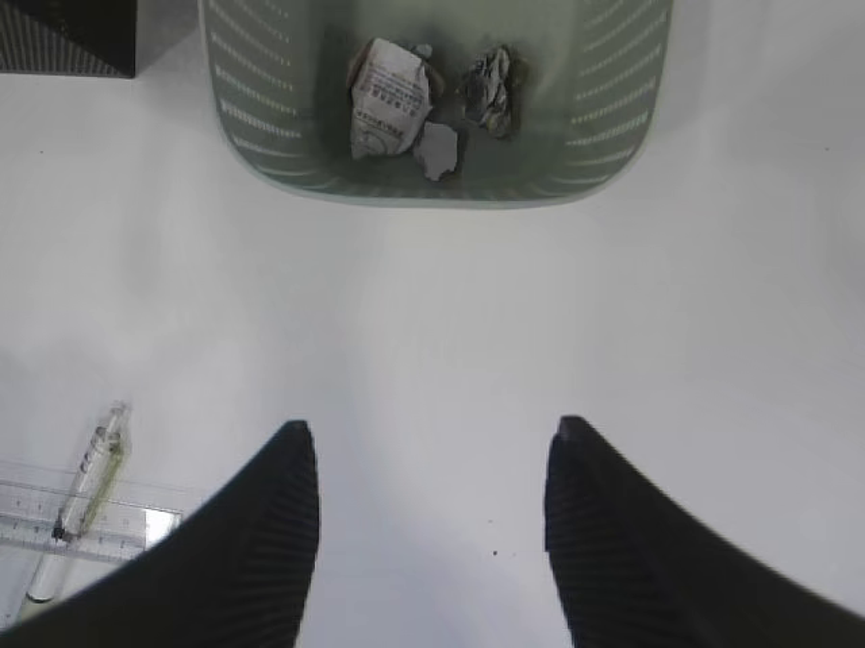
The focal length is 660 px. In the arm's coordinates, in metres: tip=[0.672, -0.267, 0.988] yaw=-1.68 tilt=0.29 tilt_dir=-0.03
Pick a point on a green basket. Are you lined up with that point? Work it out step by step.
Green basket: pixel (280, 54)
Where the gripper would land: (431, 298)
Offset right in the image ~ -0.065 m
Offset up in the image ~ 0.108 m
Image right, in the arm's axes = (cos(yaw), sin(yaw)) = (cos(-1.68), sin(-1.68)) = (-0.109, -0.994)
Image up, in the arm's axes = (-sin(yaw), cos(yaw)) = (0.994, -0.109)
Move = offset right * image right + offset up * image up = -0.065 * (-0.109, -0.994) + 0.108 * (0.994, -0.109) = (0.114, 0.053) m
Goal = tip + move = (0.672, -0.267) + (0.114, 0.053) = (0.786, -0.214) m
Distance to move = sqrt(0.114**2 + 0.053**2) = 0.126 m
Lined up (within 0.02 m)? 0.126 >= 0.02, so no
